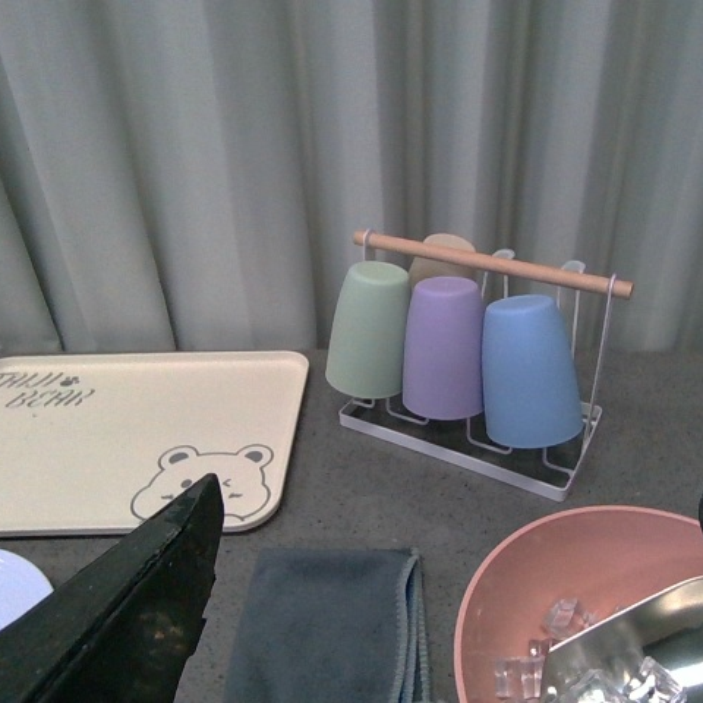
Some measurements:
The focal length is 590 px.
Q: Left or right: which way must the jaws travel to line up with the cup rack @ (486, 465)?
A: right
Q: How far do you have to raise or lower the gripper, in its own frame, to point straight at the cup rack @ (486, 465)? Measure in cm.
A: down: 26.6
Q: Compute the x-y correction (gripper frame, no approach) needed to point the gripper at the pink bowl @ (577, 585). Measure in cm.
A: right: 9.7, down: 22.3
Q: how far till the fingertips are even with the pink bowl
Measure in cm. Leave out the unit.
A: 15.9
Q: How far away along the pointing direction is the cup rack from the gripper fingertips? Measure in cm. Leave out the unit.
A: 31.9
